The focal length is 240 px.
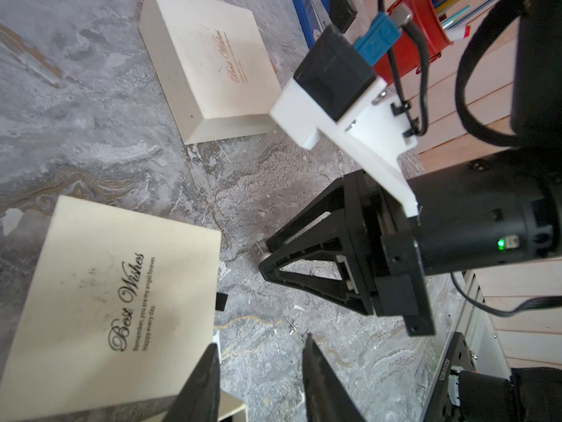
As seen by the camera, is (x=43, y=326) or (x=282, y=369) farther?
(x=282, y=369)

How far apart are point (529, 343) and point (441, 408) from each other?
40.0 centimetres

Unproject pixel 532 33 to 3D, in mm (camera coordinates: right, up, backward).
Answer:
(85, 56, -89)

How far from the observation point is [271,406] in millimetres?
173

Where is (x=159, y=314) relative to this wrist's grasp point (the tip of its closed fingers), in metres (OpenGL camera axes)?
(-0.051, 0.005, -0.015)

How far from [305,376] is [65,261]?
4.14 inches

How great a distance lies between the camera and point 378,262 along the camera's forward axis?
0.126 m

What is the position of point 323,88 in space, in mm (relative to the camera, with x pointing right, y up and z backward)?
(19, 52, -111)

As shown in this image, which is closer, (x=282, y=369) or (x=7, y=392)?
(x=7, y=392)

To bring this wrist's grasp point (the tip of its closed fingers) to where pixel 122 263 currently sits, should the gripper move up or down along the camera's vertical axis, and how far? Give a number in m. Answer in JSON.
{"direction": "up", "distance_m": 0.029}

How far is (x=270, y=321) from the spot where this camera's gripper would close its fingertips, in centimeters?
10.1

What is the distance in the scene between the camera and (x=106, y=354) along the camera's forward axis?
0.302ft

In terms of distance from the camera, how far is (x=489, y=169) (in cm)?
12.6

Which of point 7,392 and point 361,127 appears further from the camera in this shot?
point 361,127

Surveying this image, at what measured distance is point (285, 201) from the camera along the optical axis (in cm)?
23.1

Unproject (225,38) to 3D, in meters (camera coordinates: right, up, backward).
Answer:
(-0.043, 0.123, -0.180)

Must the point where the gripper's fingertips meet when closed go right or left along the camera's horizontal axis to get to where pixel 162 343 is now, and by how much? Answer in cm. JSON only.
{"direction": "left", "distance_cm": 4.8}

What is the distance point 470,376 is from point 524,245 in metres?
0.349

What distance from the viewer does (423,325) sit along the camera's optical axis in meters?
0.124

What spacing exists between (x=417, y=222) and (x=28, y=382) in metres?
0.178

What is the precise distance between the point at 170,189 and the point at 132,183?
2.4 cm

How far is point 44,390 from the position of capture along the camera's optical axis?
7.8 centimetres

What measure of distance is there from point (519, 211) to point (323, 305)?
162 millimetres

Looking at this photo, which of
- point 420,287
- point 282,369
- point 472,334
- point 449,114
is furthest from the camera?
point 449,114

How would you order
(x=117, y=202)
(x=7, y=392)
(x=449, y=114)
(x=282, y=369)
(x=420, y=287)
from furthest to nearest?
1. (x=449, y=114)
2. (x=282, y=369)
3. (x=117, y=202)
4. (x=420, y=287)
5. (x=7, y=392)

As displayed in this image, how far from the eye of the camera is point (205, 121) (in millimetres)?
154

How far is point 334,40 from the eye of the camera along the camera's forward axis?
0.336 ft
